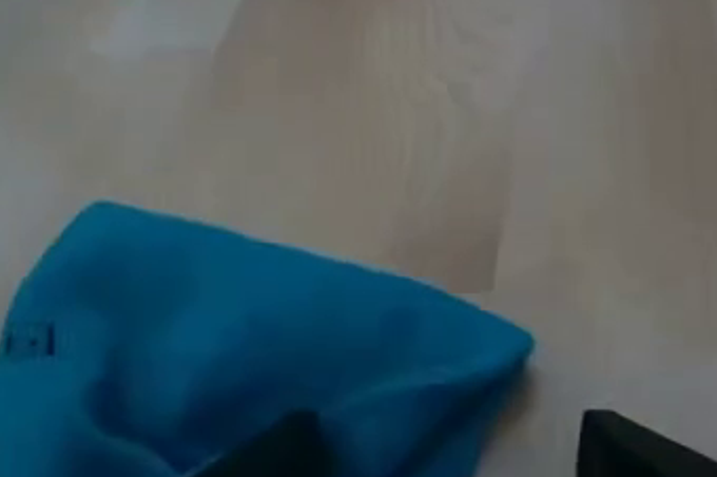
Input: Give the sideways, vertical and forward/back distances from the fingertips to the teal sock located at column 199, row 414. In mm, please. Digits only. Count right and up and forward as positive.
Output: -40, 4, 0
